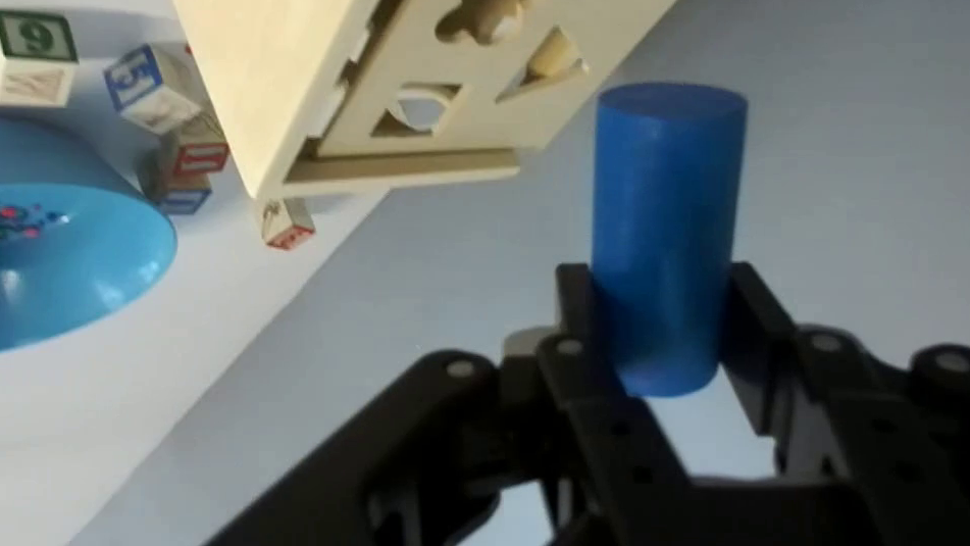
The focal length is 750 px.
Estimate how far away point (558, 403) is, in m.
0.108
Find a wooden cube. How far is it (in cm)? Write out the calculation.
Pixel: (469, 63)
Edge pixels: (183, 22), (655, 22)
Size in the image = 655 - 183 = 472 px
Physical size ~ 20.1 cm
Depth = focal length * physical size / size in the image = 750 * 20.1 / 472 = 31.9 cm
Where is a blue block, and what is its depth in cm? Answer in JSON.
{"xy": [668, 205], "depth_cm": 14.2}
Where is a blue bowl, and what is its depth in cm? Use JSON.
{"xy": [1, 148], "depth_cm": 35.4}
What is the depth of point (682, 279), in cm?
14.7
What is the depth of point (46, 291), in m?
0.457
